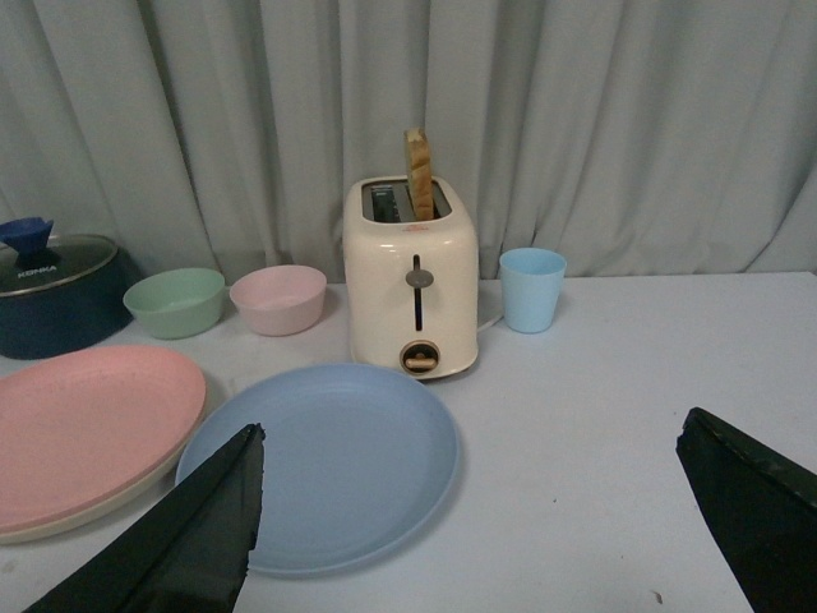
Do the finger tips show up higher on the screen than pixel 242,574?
Yes
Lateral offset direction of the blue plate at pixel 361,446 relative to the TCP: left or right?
Left
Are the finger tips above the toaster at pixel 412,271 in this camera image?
No
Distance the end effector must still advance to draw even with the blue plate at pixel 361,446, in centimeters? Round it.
25 centimeters
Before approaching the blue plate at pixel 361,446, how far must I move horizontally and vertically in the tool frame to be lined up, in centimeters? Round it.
5 centimeters to the left, 26 centimeters down
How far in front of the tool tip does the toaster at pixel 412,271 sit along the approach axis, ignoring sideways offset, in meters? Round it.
0.33 meters
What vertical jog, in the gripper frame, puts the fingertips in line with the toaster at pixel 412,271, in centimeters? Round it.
12 centimeters down
